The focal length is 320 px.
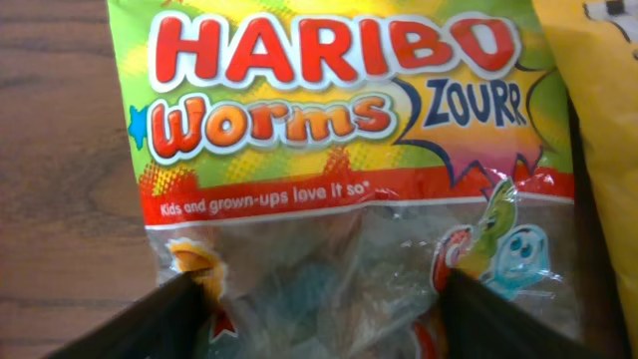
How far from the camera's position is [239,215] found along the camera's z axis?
7.8 cm

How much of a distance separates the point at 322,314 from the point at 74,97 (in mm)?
113

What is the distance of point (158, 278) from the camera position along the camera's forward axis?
0.10 meters

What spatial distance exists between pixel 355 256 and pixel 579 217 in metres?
0.08

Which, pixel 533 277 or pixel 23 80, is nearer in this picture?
pixel 533 277

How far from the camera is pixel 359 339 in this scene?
0.270ft

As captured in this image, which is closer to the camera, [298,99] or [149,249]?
[298,99]

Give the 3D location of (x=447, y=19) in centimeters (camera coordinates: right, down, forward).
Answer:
(3.8, -4.6, 9.3)

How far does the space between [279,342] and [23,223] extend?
97 mm

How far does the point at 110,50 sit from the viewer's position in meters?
0.12

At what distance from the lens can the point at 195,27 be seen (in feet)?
0.27

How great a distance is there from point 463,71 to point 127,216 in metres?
0.11

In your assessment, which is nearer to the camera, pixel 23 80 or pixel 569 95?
pixel 569 95

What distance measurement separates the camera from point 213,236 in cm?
7.9

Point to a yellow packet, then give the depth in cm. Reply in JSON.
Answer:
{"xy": [598, 150], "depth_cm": 9.1}

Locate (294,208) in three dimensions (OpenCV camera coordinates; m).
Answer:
(-0.005, 0.008, 0.079)

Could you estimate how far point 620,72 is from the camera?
0.09 meters

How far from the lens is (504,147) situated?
0.09m
